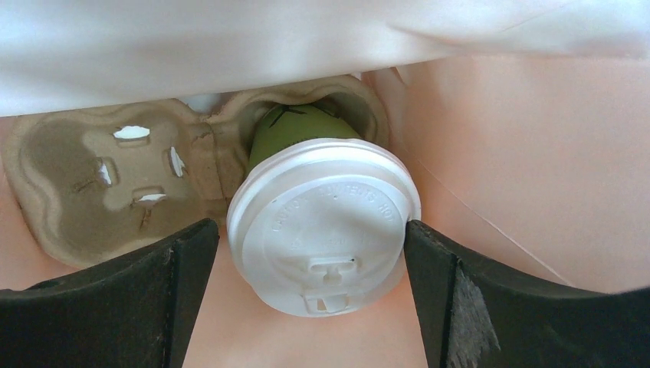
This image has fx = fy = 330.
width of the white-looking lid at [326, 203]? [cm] 7.4
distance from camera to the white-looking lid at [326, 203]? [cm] 13.0
